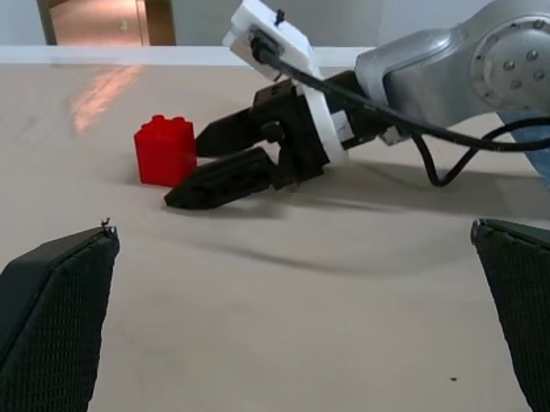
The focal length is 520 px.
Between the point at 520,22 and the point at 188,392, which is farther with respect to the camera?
the point at 520,22

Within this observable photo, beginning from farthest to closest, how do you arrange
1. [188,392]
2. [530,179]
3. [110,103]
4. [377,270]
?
1. [110,103]
2. [530,179]
3. [377,270]
4. [188,392]

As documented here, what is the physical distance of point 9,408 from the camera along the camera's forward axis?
0.192 feet

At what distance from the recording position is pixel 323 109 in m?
0.316

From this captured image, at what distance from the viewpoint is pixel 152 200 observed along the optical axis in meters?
0.344

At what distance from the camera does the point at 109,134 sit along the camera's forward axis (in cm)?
44.4

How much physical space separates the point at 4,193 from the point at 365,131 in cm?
25.0

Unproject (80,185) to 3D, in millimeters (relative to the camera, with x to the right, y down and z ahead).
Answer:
(-137, -15, 363)

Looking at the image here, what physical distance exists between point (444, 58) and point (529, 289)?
0.790 feet

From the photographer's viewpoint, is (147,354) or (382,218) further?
(382,218)

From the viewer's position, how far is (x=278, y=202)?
13.35 inches

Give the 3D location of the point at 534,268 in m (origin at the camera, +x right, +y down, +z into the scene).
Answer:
(0.041, 0.010, 0.084)

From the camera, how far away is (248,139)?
36.2 centimetres

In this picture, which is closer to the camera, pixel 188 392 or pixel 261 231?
pixel 188 392

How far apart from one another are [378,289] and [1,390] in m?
0.225

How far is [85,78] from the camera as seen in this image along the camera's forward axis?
23.03 inches

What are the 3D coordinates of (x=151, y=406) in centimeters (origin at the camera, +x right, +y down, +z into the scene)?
(-4.9, 8.0, 20.4)

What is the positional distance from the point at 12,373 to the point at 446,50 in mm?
294

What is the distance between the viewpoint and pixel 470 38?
296mm

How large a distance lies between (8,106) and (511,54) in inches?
17.81

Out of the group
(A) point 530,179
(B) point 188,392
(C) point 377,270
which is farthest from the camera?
(A) point 530,179

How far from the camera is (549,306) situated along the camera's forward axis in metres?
0.080

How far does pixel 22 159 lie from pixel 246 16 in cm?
22.3
